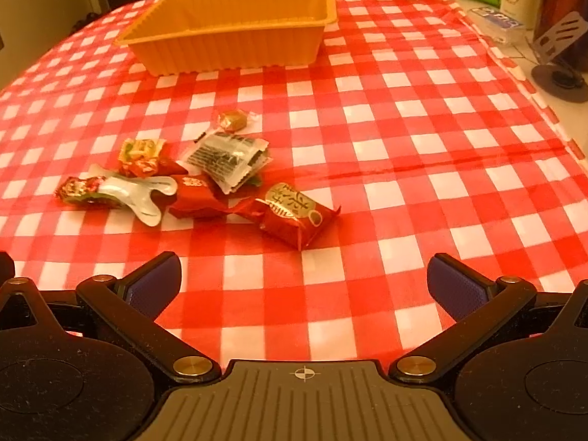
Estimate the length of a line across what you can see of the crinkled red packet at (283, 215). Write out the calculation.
True span ≈ 3.5 cm
Opposite edges: (273, 234), (297, 191)
Apparent span = √((297 − 273)² + (234 − 191)²) = 49 px
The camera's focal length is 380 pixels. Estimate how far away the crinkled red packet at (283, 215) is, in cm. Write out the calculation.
Distance from the camera = focal length × true span / apparent span = 380 × 3.5 / 49 = 27.1 cm
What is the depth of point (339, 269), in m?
0.25
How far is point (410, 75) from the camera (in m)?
0.42
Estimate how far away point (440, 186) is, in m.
0.29
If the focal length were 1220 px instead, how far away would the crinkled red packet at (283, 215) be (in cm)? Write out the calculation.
Distance from the camera = focal length × true span / apparent span = 1220 × 3.5 / 49 = 87.1 cm
